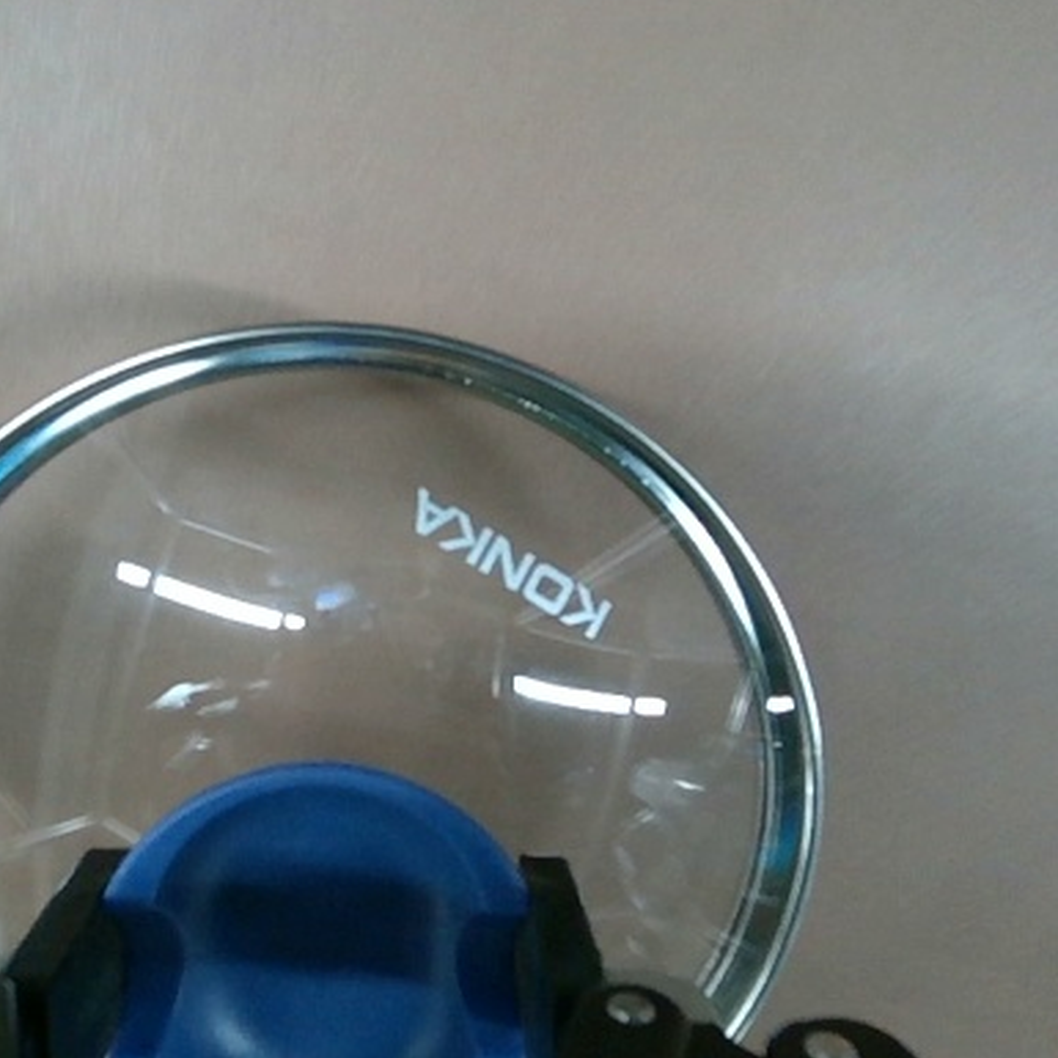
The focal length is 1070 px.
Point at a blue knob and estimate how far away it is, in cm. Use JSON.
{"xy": [317, 960], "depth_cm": 13.4}
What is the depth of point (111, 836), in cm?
21.1
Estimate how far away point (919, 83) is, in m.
0.21
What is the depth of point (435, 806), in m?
0.13
